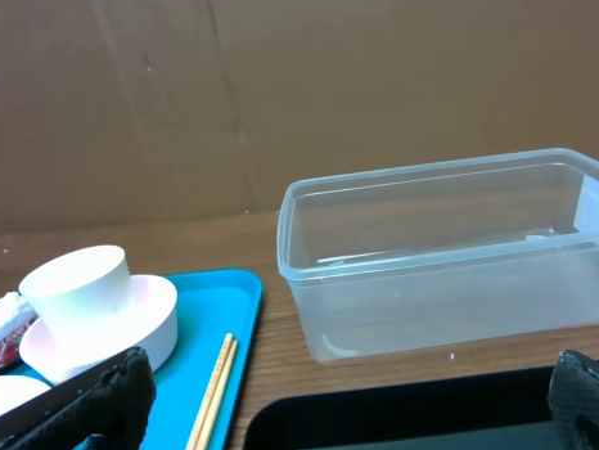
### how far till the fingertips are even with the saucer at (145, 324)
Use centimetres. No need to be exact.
21 centimeters

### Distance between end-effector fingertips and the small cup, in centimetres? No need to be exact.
31 centimeters

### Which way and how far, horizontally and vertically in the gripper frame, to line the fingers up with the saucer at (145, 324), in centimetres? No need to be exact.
18 centimeters to the left, 16 centimeters down

